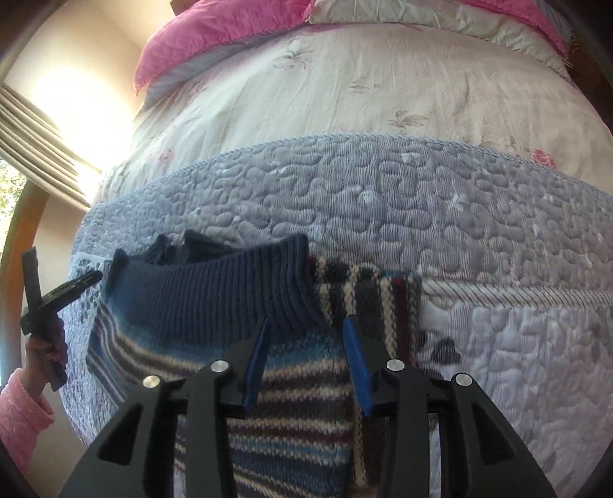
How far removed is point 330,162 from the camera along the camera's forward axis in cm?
22.0

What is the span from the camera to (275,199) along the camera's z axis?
23.4 cm

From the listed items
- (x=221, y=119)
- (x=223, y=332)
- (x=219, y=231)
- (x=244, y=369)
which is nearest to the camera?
(x=244, y=369)

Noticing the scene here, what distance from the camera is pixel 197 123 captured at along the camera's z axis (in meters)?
0.348

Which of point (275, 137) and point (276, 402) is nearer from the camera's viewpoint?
point (276, 402)

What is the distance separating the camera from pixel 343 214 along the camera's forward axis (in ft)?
0.665

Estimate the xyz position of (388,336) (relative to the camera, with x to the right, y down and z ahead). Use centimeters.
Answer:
(5.5, 5.1, 14.6)

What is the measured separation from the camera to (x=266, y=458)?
0.481 feet

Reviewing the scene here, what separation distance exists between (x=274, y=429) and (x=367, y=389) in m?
0.131

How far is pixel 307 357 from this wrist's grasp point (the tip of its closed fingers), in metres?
0.048

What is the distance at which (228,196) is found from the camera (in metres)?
0.265

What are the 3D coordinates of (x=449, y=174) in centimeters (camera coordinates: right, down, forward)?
(13.4, -8.1, 18.1)

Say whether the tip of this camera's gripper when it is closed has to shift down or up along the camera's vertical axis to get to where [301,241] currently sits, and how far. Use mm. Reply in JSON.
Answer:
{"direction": "up", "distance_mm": 51}

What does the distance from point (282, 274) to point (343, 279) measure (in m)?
0.047

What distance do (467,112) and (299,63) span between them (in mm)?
289

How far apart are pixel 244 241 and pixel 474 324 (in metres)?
0.228

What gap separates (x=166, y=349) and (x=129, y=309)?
12.2 centimetres

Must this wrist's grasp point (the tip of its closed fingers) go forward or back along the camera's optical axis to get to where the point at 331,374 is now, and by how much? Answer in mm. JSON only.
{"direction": "forward", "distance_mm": 26}

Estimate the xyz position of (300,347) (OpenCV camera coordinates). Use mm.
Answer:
(-4, 64, 166)

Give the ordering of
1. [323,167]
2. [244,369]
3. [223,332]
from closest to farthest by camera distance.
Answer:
[244,369], [223,332], [323,167]

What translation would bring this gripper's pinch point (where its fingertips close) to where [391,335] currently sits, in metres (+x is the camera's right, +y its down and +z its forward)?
(0.056, 0.013, 0.016)

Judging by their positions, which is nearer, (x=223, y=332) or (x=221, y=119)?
(x=223, y=332)

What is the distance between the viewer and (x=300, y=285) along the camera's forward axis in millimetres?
173

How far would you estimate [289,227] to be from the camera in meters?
0.222

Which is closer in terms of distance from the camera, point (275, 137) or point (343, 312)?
point (343, 312)

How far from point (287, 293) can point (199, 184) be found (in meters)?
0.227

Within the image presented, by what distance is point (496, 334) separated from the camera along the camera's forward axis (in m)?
0.134
